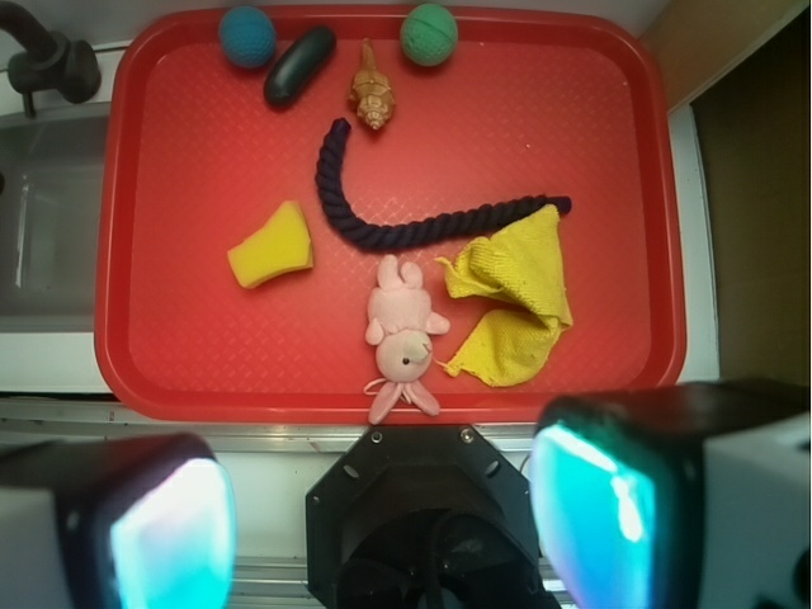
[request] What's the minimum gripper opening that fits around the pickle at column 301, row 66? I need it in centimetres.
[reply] 2.6 cm
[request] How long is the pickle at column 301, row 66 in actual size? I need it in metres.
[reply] I'd guess 0.070 m.
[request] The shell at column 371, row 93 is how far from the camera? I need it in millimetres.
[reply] It's 277 mm away.
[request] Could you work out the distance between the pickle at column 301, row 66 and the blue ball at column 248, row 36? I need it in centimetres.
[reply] ~4.0 cm
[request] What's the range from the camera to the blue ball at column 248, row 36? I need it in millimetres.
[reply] It's 273 mm away.
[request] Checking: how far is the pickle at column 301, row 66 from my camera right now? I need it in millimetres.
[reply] About 287 mm from the camera.
